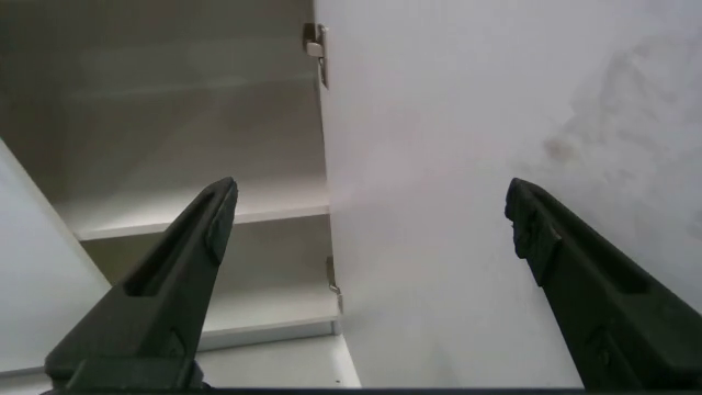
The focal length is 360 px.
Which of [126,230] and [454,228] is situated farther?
[126,230]

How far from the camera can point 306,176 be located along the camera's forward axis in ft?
1.826

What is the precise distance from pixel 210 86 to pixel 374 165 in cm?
64.3

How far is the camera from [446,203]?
18.5 centimetres

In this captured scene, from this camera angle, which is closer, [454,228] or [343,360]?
[454,228]

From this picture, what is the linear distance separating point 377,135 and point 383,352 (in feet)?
0.853

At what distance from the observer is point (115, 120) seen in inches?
28.05

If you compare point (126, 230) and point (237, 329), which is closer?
point (126, 230)

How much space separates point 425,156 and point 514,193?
0.277ft

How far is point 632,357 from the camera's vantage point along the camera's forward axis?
0.223ft

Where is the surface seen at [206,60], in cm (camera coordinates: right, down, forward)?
(-30.8, -29.8, 77.5)

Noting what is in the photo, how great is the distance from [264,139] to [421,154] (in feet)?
1.581

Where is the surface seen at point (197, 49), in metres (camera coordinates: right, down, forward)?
(-0.321, -0.316, 0.759)

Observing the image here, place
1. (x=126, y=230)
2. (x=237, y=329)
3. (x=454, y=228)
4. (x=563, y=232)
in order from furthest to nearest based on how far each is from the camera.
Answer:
(x=237, y=329) → (x=126, y=230) → (x=454, y=228) → (x=563, y=232)

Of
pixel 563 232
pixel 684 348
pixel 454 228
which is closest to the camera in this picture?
pixel 684 348

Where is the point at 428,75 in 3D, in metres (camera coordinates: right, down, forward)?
(0.040, -0.061, 0.177)

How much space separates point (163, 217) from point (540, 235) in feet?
1.692

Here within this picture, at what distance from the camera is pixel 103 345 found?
6.3cm

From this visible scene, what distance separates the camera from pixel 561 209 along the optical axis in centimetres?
9.9

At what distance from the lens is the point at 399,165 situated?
0.233m

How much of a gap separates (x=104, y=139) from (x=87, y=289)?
282 millimetres

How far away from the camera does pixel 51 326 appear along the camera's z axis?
60.9 centimetres

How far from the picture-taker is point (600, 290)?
0.252 ft
